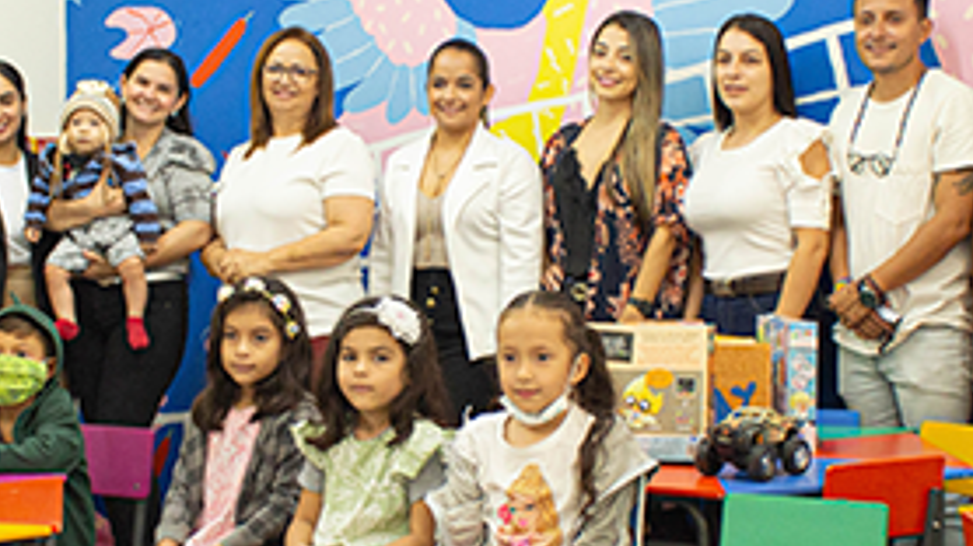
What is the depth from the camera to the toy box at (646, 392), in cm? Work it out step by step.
Edges: (659, 322), (659, 462)
Actual size parallel to the image plane ≈ 33.5 cm
Size in the image = 462 - 322 = 140 px
Focal length ≈ 1580 px
Depth = focal length * actual size / size in the image = 1580 * 33.5 / 140 = 378.1 cm
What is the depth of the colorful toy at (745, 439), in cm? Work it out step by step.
Edges: (695, 445), (813, 459)
Actual size parallel to the image plane ≈ 27.1 cm
Size in the image = sqrt((813 - 695)^2 + (459 - 445)^2) = 119 px
Depth = focal length * actual size / size in the image = 1580 * 27.1 / 119 = 359.8 cm
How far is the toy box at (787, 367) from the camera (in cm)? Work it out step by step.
Edges: (788, 318), (785, 415)
Actual size parallel to the image plane ≈ 23.6 cm
Size in the image = sqrt((788 - 785)^2 + (415 - 318)^2) = 97 px
Depth = focal length * actual size / size in the image = 1580 * 23.6 / 97 = 384.4 cm
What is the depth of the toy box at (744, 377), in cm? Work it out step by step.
Edges: (722, 335), (722, 419)
Actual size parallel to the image plane ≈ 20.6 cm
Size in the image = 419 - 335 = 84 px
Depth = focal length * actual size / size in the image = 1580 * 20.6 / 84 = 387.5 cm
